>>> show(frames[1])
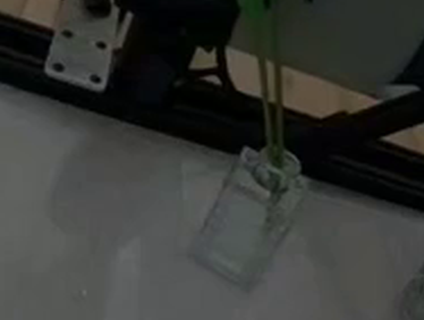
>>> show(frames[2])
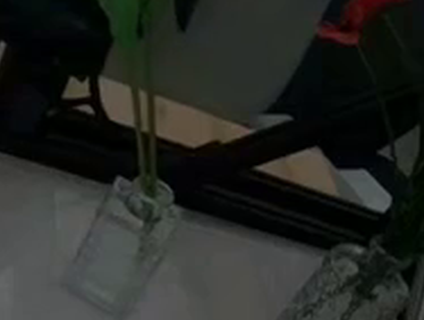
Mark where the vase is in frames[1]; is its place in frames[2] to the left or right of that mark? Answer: Left
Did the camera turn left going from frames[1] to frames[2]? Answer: No
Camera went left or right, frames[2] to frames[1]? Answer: Left
